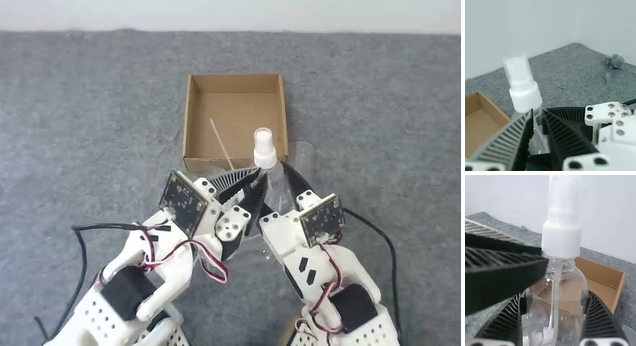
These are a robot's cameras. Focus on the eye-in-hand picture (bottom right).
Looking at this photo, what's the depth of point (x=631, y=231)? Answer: 0.422 metres
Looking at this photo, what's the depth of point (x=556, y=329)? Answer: 0.102 metres
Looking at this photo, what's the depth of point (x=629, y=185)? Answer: 0.381 metres
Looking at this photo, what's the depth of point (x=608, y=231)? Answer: 0.457 metres
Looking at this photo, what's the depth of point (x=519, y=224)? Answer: 0.634 metres
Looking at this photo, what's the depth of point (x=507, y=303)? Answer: 0.104 metres
